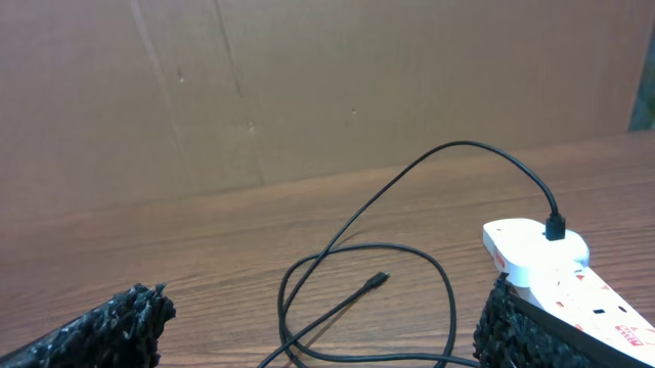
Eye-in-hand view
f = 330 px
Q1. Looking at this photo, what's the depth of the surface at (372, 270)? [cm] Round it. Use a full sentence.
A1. The surface at (372, 270) sits 38 cm from the camera.

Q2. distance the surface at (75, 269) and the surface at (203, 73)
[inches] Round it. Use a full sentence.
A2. distance from the surface at (75, 269) to the surface at (203, 73) is roughly 15 in

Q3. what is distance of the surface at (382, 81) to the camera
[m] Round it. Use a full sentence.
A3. Relative to the camera, the surface at (382, 81) sits at a depth of 0.57 m.

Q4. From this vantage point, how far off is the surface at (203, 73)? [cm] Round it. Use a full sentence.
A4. The camera is separated from the surface at (203, 73) by 58 cm.

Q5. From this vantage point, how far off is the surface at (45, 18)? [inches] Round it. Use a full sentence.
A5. The depth of the surface at (45, 18) is 22 in.

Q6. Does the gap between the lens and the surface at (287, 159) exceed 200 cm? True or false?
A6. false

